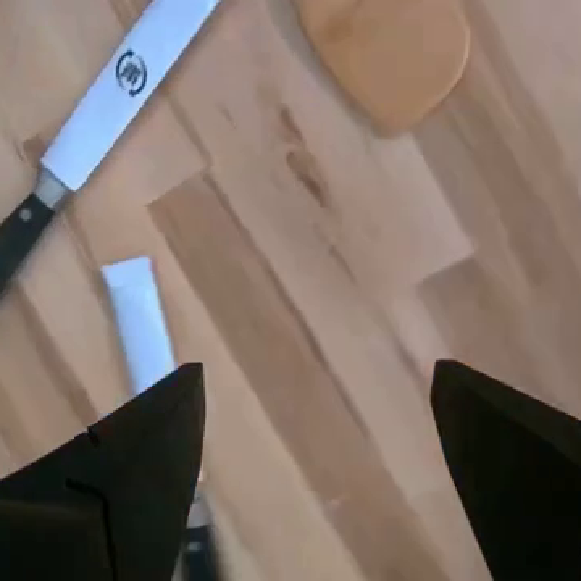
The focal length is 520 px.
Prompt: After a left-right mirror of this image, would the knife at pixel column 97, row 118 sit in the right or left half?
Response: right

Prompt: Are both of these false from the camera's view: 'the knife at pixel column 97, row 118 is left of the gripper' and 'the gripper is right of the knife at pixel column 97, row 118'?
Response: no

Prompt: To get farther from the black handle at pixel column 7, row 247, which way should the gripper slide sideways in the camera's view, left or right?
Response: right

